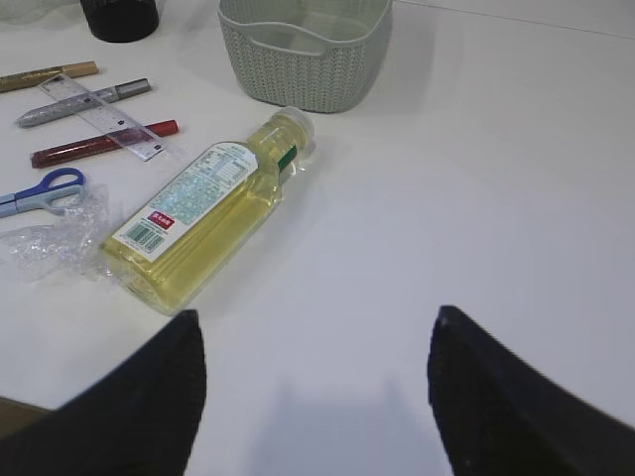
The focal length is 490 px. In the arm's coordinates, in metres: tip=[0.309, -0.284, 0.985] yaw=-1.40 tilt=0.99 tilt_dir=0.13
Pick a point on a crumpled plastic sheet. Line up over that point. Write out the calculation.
Crumpled plastic sheet: pixel (55, 239)
Spot straight below the gripper: (288, 448)
Error right in the picture ≈ -0.176 m
Error up in the picture ≈ 0.143 m
Picture right, in the arm's axes = (cos(yaw), sin(yaw)) = (cos(-1.40), sin(-1.40)) = (0.170, -0.985)
Picture up, in the arm's axes = (-sin(yaw), cos(yaw)) = (0.985, 0.170)
Move = error right × picture right + error up × picture up = -0.176 × (0.170, -0.985) + 0.143 × (0.985, 0.170) = (0.111, 0.198) m
Target = tip + move = (0.309, -0.284) + (0.111, 0.198) = (0.420, -0.086) m
Length of the move = √(0.111² + 0.198²) = 0.227 m
Lined up before moving (within 0.02 m)? 0.227 ≥ 0.02, so no
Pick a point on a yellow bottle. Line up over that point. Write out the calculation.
Yellow bottle: pixel (203, 212)
Spot straight below the gripper: (288, 448)
Error right in the picture ≈ -0.064 m
Error up in the picture ≈ 0.148 m
Picture right, in the arm's axes = (cos(yaw), sin(yaw)) = (cos(-1.40), sin(-1.40)) = (0.170, -0.985)
Picture up, in the arm's axes = (-sin(yaw), cos(yaw)) = (0.985, 0.170)
Move = error right × picture right + error up × picture up = -0.064 × (0.170, -0.985) + 0.148 × (0.985, 0.170) = (0.135, 0.088) m
Target = tip + move = (0.309, -0.284) + (0.135, 0.088) = (0.444, -0.196) m
Length of the move = √(0.135² + 0.088²) = 0.161 m
Lined up before moving (within 0.02 m)? 0.161 ≥ 0.02, so no
